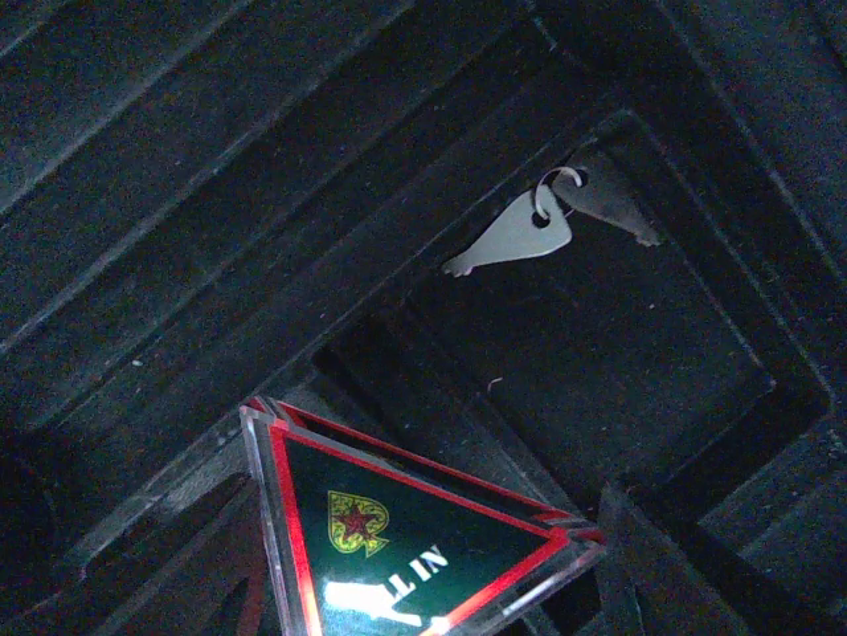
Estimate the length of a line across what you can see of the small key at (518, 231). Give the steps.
Physical span ≈ 3.6 cm
Edges: (443, 269), (561, 210)
Apparent span = sqrt((561 - 443)^2 + (269 - 210)^2) = 132 px
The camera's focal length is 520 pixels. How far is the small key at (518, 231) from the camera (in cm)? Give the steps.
Distance = focal length * physical span / apparent span = 520 * 3.6 / 132 = 14.2 cm
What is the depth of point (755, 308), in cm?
13.9
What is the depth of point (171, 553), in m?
0.063
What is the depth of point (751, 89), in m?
0.105
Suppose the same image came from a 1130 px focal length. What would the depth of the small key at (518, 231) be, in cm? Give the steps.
Distance = focal length * physical span / apparent span = 1130 * 3.6 / 132 = 30.8 cm
